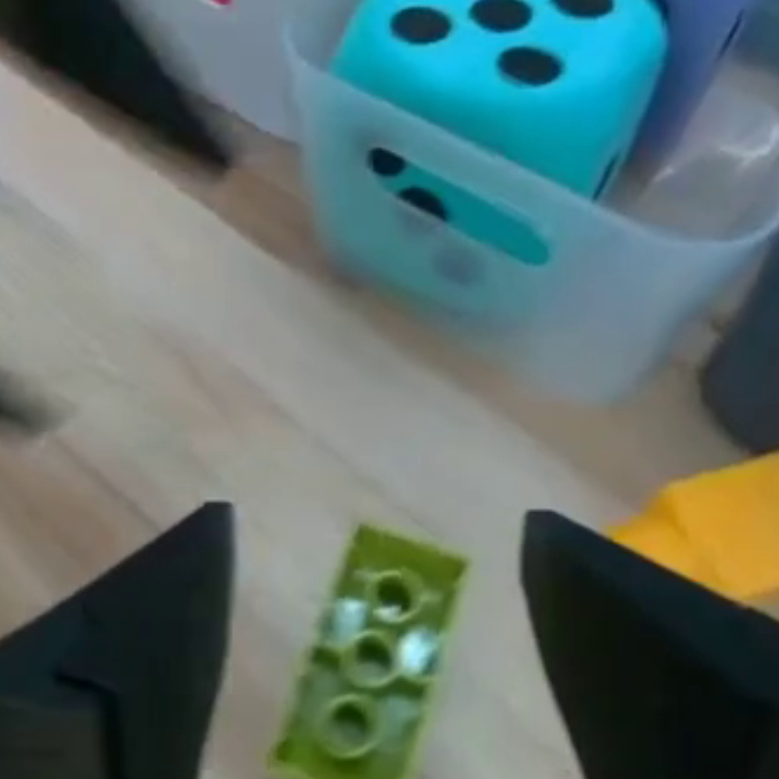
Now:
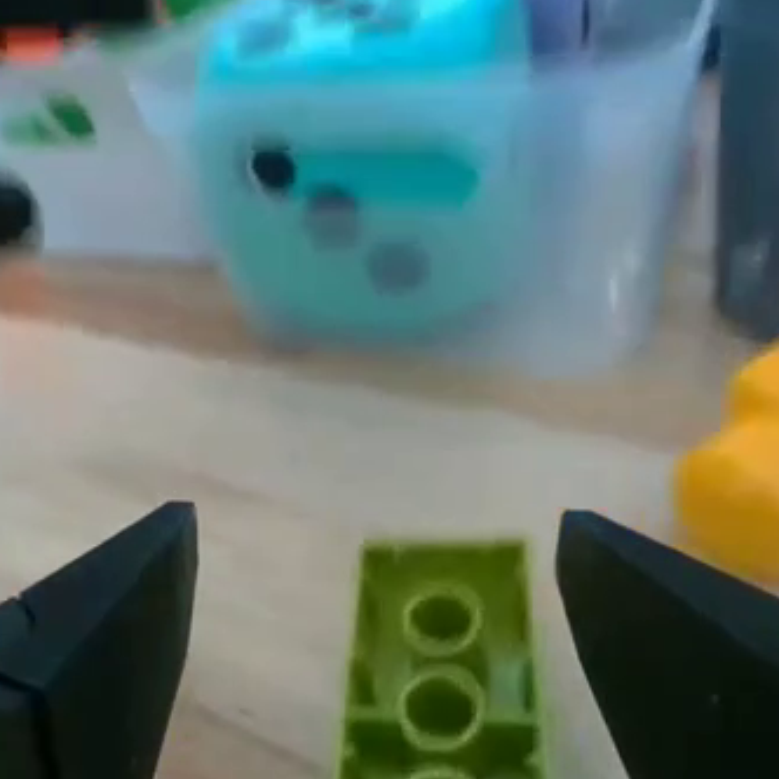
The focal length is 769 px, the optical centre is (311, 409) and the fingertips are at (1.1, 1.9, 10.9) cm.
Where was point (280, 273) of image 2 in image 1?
[359, 224]
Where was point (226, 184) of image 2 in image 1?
[340, 149]
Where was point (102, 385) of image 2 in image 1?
[180, 251]
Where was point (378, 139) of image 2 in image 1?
[480, 191]
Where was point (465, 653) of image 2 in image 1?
[400, 625]
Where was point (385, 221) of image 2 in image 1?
[461, 240]
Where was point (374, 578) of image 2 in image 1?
[359, 548]
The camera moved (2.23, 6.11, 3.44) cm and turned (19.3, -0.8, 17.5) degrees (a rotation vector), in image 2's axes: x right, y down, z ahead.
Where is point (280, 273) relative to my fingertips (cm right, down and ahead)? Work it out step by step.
Same point in image 1: (359, 224)
Lens distortion: small
Without the rotation = (359, 224) rotated by (-19.3, 0.8, -17.5) degrees = (351, 475)
Disparity in y = 475 - 273 = 202 px
Pixels from centre = 475 - 409 = 66 px
Depth = (focal length * move down - pixels from centre * move ahead) / disparity = (769 * 6.11 - 66 * 3.44) / 202 = (4698.59 - 227.04) / 202 = 4471.55 / 202 = 22.1 cm
Right of the camera = (x - centre x) * depth / focal length = (280 - 311) * 22.1 / 769 = -0.9 cm
Down from the camera = (y - centre y) * depth / focal length = (273 - 409) * 22.1 / 769 = -3.9 cm
From the fingertips = (right, down, depth) - fingertips = (-0.9, -3.9, 22.1) - (1.1, 1.9, 10.9) = (-2.0, -5.8, 11.2) cm
Between the fingers? no
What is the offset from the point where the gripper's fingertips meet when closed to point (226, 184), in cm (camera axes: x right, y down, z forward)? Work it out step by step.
Same point in image 1: (340, 149)
Lens distortion: small
Without the rotation = (340, 149) rotated by (-19.3, 0.8, -17.5) degrees = (312, 415)
Disparity in y = 415 - 184 = 231 px
Pixels from centre = 415 - 409 = 6 px
Depth = (focal length * move down - pixels from centre * move ahead) / disparity = (769 * 6.11 - 6 * 3.44) / 231 = (4698.59 - 20.64) / 231 = 4677.95 / 231 = 20.3 cm
Right of the camera = (x - centre x) * depth / focal length = (226 - 311) * 20.3 / 769 = -2.2 cm
Down from the camera = (y - centre y) * depth / focal length = (184 - 409) * 20.3 / 769 = -5.9 cm
From the fingertips = (right, down, depth) - fingertips = (-2.2, -5.9, 20.3) - (1.1, 1.9, 10.9) = (-3.3, -7.8, 9.4) cm
Between the fingers? no
